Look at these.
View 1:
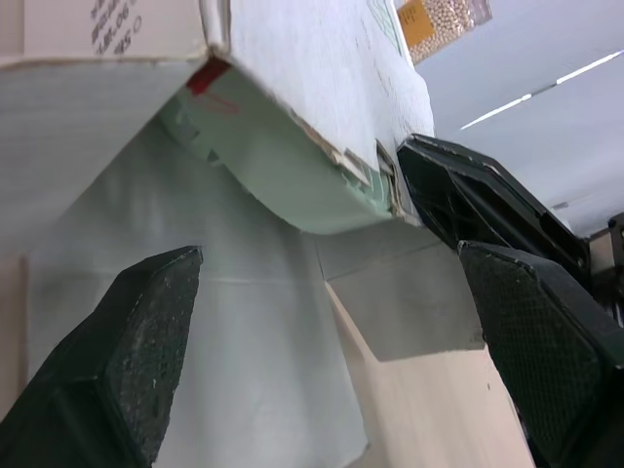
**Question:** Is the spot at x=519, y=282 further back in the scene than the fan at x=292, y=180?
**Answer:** no

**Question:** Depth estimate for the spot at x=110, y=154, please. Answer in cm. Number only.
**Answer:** 6.4

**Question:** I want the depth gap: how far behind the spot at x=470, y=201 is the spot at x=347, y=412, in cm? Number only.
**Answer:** 7.5

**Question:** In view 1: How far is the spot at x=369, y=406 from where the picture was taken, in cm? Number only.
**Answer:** 22.5

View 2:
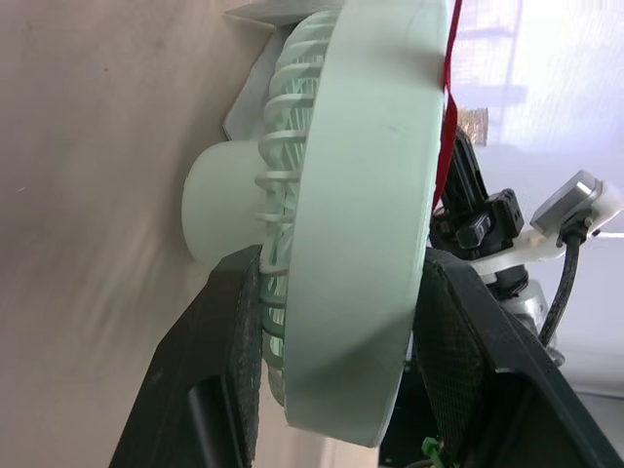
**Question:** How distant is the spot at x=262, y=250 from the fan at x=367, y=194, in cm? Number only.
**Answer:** 2.8

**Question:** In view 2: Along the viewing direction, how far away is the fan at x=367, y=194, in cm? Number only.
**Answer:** 7.4

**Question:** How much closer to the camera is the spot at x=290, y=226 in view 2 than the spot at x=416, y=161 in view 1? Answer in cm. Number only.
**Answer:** 4.7

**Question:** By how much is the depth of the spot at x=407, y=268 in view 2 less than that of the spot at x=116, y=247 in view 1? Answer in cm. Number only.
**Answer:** 4.4

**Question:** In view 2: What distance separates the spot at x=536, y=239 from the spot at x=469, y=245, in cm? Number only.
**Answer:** 4.0

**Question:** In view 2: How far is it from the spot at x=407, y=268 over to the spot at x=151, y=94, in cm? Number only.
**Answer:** 11.6

